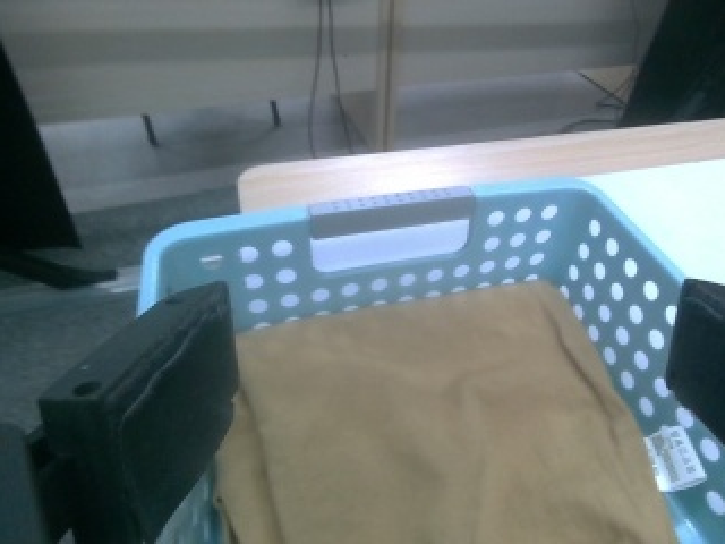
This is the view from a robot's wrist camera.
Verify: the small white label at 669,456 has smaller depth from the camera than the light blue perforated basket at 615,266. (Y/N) Y.
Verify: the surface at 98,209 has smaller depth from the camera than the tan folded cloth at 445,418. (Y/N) N.
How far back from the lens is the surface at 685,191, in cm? 38.4 cm.
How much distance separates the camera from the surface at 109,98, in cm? 124.7 cm.
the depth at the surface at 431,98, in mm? 1811 mm.
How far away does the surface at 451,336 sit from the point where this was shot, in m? 0.245 m.
